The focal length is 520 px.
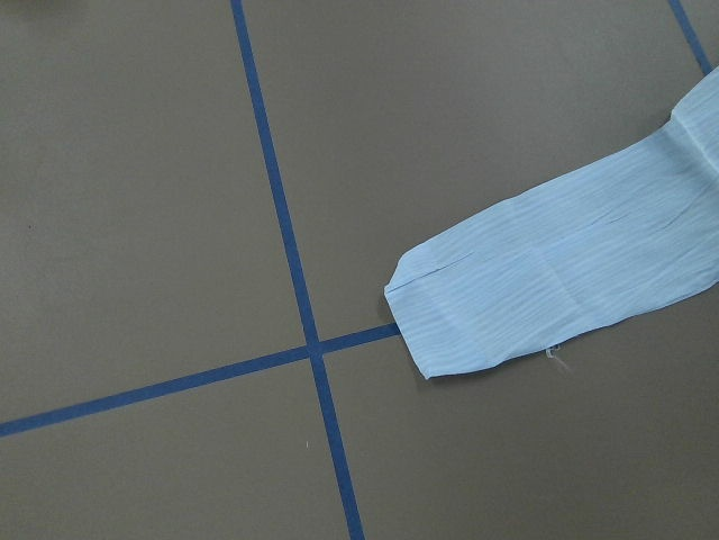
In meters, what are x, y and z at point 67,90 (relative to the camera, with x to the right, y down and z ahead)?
(-0.203, -0.127, 0.363)

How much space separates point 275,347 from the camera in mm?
343

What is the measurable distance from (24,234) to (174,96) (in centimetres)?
13.6

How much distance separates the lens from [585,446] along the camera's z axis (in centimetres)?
34.9

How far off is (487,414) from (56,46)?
393 mm

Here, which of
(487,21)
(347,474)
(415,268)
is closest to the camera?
(347,474)

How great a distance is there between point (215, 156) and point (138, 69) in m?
0.086

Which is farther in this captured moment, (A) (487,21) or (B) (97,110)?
(A) (487,21)

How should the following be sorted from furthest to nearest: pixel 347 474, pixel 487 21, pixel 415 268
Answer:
pixel 487 21
pixel 415 268
pixel 347 474

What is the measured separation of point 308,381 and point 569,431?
0.177 metres

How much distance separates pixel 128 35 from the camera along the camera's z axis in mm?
374

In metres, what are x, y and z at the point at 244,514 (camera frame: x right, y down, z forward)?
(-0.071, 0.149, 0.323)

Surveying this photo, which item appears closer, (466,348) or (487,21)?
(466,348)

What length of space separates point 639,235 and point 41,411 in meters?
0.420

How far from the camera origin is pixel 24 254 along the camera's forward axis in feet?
1.114

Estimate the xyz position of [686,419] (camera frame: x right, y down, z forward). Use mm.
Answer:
(225, 100, 358)

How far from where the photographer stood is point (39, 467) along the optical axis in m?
0.317

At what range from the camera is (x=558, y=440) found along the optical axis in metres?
0.348

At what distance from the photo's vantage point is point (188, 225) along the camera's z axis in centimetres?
35.2

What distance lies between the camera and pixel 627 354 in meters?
0.362

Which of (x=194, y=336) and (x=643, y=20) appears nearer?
(x=194, y=336)

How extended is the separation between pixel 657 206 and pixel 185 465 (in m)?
0.373

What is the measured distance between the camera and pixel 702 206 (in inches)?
15.24
